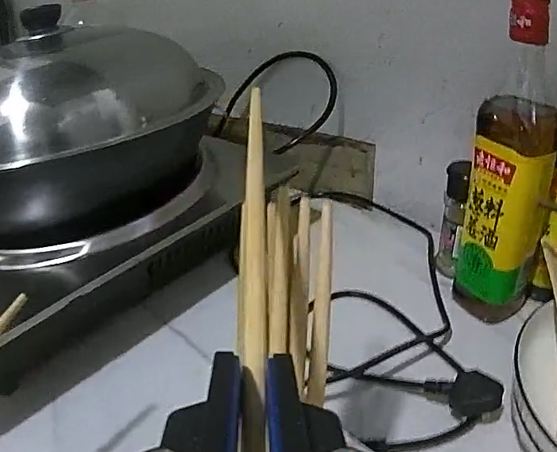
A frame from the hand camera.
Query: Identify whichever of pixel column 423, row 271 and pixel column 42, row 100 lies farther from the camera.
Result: pixel column 423, row 271
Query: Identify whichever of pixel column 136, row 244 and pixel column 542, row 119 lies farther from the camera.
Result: pixel column 136, row 244
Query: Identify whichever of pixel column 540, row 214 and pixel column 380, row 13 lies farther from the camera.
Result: pixel column 380, row 13
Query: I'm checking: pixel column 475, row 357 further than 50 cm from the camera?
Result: No
